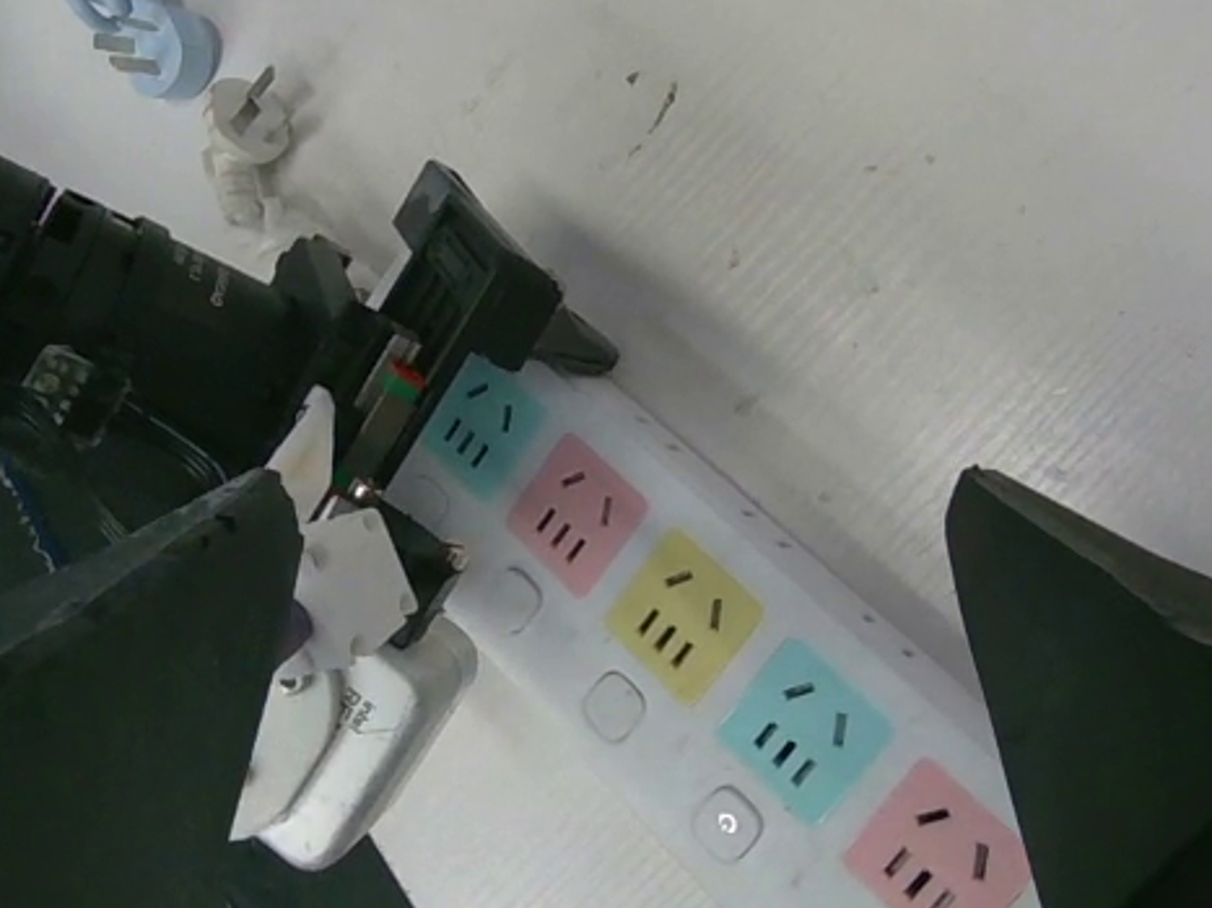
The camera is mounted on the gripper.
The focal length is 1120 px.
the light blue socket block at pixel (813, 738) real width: 3.2 cm
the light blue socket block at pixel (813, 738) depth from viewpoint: 26.9 cm
